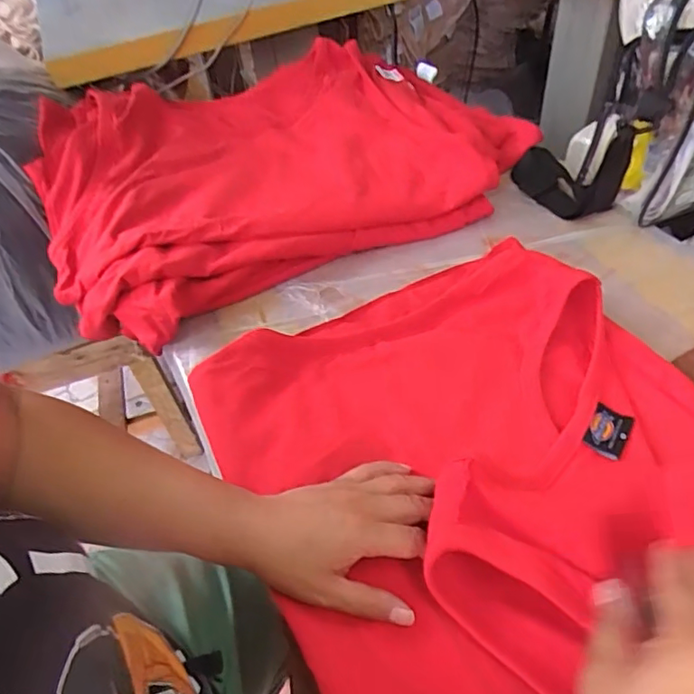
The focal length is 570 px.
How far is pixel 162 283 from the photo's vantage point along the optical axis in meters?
0.531

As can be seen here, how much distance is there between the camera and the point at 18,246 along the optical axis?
0.661 m

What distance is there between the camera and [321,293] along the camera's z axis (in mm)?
569

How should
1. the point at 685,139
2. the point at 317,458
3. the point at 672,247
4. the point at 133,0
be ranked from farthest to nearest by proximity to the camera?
the point at 133,0 → the point at 672,247 → the point at 685,139 → the point at 317,458

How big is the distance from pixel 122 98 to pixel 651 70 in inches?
23.78

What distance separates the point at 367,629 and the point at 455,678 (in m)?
0.059

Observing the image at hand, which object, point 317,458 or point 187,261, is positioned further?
point 187,261

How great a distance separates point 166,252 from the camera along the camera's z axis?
21.78 inches

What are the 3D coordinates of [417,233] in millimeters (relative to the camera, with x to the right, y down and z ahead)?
(76, -122, 610)

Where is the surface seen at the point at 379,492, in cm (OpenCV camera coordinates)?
(2.3, 10.0, 39.0)

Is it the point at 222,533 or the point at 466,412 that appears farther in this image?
the point at 466,412

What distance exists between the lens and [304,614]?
1.174 feet

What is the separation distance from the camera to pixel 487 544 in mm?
340

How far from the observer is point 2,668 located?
21.5cm

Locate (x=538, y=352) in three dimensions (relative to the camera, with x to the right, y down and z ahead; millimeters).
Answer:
(164, 5, 488)

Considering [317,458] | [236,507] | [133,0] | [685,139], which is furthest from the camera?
[133,0]

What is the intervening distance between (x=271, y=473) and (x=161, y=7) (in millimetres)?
787

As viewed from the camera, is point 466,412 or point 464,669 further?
point 466,412

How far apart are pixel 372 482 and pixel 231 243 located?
0.966 feet

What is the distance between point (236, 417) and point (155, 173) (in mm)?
342

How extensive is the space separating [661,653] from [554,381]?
0.840 ft

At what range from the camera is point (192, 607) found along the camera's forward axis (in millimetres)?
500

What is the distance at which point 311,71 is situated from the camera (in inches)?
30.85
